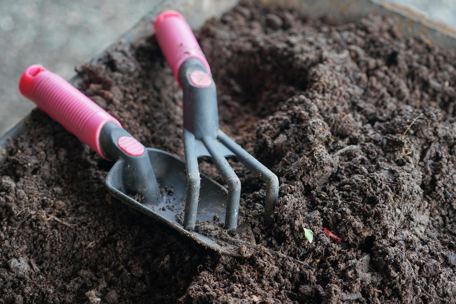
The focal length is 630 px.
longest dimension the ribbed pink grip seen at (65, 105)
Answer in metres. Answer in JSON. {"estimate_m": 0.103}
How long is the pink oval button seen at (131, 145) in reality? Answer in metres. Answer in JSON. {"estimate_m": 0.024}
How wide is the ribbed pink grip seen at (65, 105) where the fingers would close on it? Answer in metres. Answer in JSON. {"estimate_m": 0.033}
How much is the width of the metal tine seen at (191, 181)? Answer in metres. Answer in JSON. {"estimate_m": 0.010}
